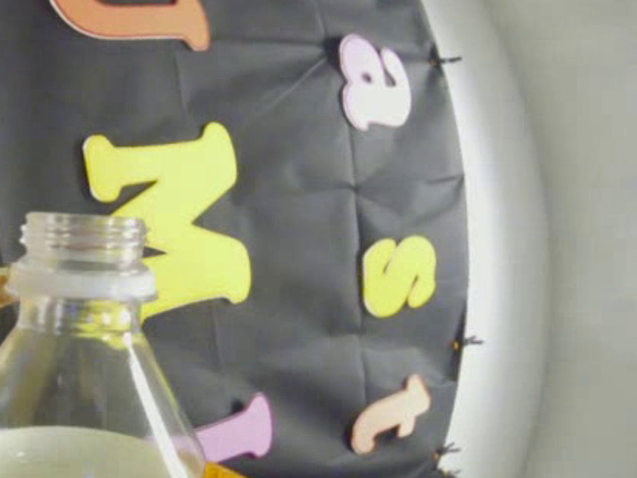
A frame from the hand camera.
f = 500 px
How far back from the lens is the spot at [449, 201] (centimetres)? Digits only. 124.2
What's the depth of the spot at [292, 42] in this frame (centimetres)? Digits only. 93.4
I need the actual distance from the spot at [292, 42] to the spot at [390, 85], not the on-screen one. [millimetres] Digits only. 269
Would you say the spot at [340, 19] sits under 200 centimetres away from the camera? Yes.
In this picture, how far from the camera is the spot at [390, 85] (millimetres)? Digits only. 1092
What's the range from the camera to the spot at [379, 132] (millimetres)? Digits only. 1079
